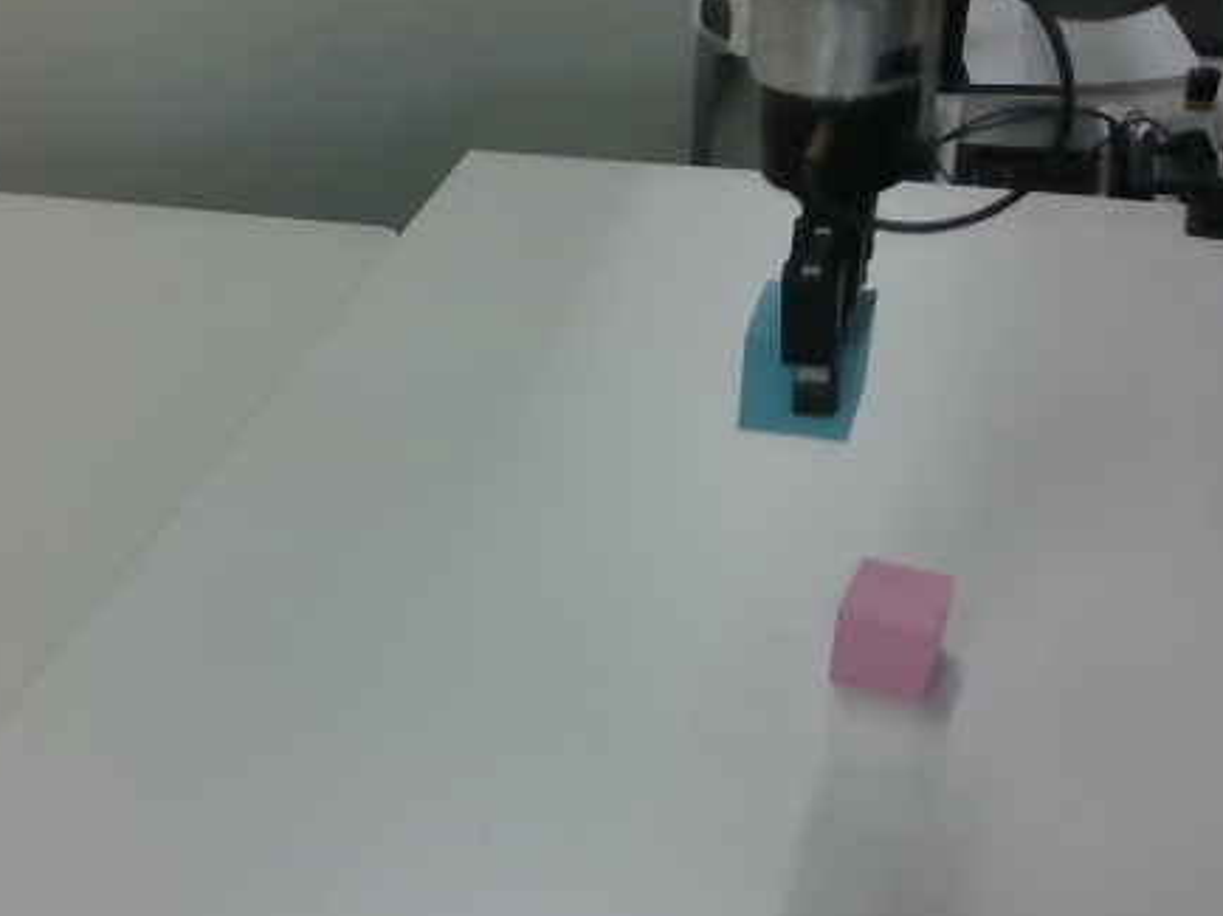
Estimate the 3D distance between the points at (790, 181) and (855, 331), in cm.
13.6
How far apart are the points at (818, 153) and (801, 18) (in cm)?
6.8
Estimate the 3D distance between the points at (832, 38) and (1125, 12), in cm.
12.7
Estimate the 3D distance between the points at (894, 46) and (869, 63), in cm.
1.3
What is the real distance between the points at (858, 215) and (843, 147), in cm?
6.3
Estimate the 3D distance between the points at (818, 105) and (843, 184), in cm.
4.0
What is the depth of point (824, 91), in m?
0.793
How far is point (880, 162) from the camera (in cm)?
82.1
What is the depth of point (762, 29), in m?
0.801
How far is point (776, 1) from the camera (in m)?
0.783
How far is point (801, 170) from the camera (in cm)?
83.0
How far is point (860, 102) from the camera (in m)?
0.822
